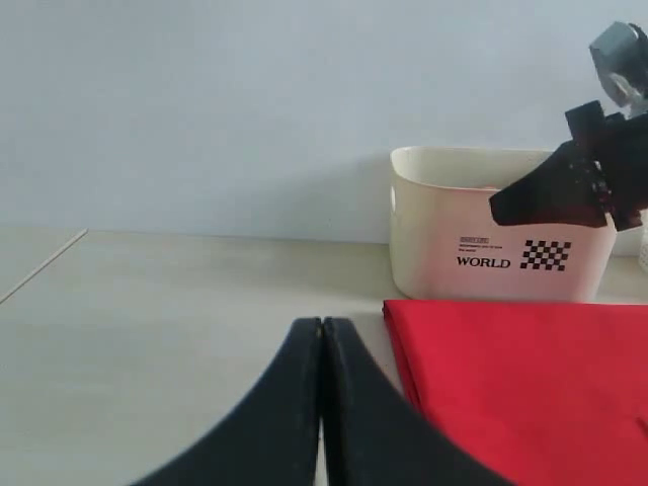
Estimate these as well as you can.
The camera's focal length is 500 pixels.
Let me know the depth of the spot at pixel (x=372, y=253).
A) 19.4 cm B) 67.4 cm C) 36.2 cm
B)
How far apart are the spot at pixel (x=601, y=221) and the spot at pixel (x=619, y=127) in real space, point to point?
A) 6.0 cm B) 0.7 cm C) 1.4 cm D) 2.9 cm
A)
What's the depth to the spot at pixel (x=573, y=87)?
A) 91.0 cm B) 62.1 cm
B)
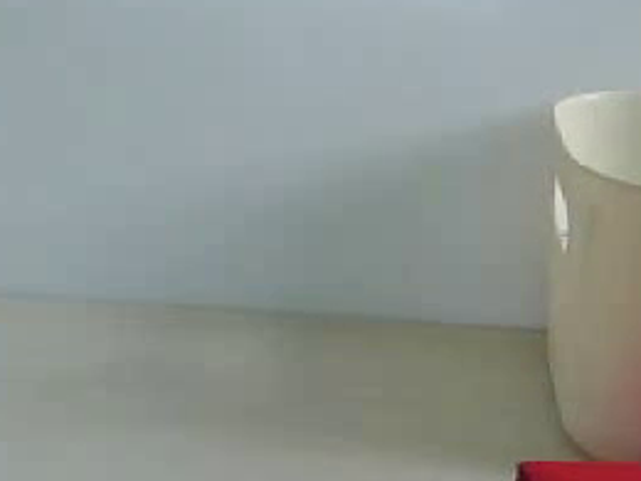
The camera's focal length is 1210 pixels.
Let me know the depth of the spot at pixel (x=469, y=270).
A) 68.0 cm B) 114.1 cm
A)
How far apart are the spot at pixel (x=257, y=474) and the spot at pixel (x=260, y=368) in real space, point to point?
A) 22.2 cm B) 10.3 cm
B)
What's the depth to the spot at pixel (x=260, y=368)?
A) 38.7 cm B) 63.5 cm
B)
